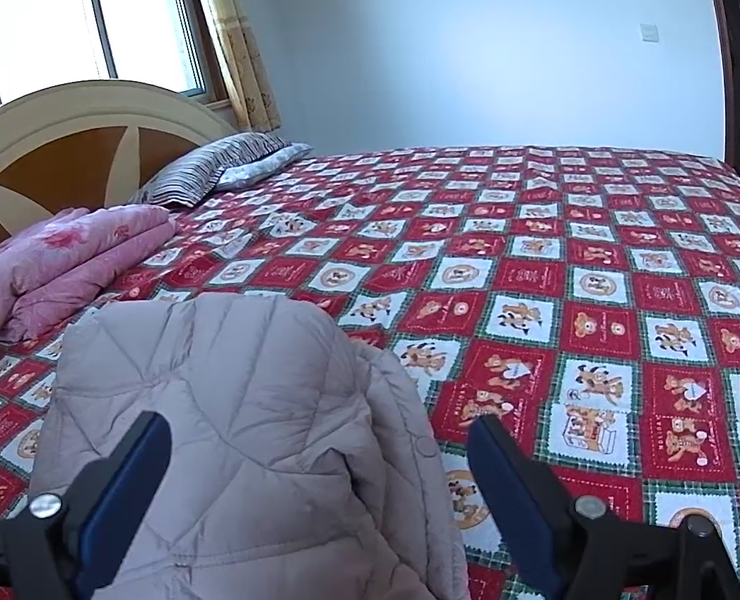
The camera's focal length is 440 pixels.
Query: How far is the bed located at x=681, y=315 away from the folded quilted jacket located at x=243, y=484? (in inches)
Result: Looks like 20.1 in.
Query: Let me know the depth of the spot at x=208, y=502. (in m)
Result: It's 0.189 m away.
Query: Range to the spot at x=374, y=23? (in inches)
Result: About 78.5 in from the camera.
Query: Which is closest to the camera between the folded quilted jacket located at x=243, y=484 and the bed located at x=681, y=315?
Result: The folded quilted jacket is in front.
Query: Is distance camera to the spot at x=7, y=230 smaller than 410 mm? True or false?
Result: False.
